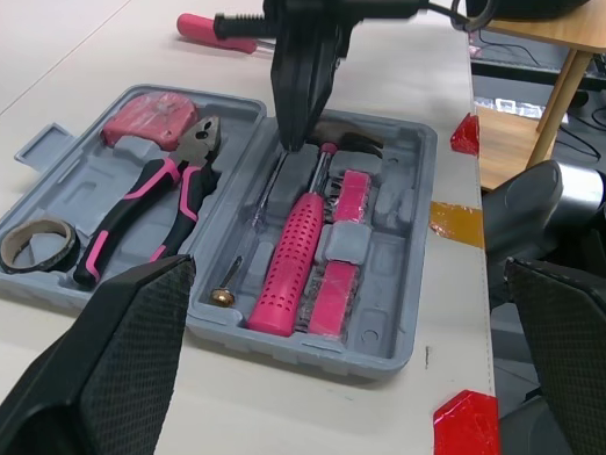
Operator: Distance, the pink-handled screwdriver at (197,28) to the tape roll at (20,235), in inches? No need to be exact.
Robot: Roughly 11 inches.
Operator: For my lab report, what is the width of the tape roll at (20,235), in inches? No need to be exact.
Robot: Roughly 2 inches.
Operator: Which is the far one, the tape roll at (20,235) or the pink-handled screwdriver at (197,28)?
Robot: The pink-handled screwdriver.
